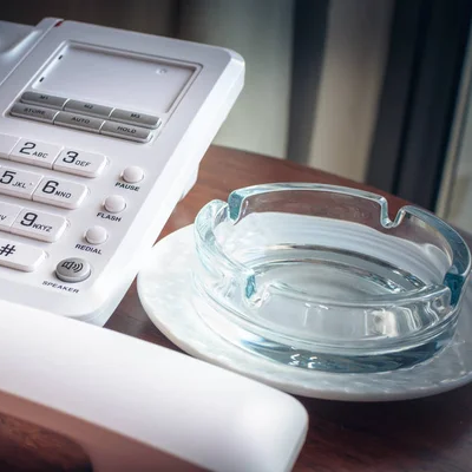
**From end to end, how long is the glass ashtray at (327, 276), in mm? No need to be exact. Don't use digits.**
Ninety millimetres

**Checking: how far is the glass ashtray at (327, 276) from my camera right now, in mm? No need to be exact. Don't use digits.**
Four hundred sixty-six millimetres

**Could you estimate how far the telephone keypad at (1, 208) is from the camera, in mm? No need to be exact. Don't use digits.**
Four hundred fifty-eight millimetres

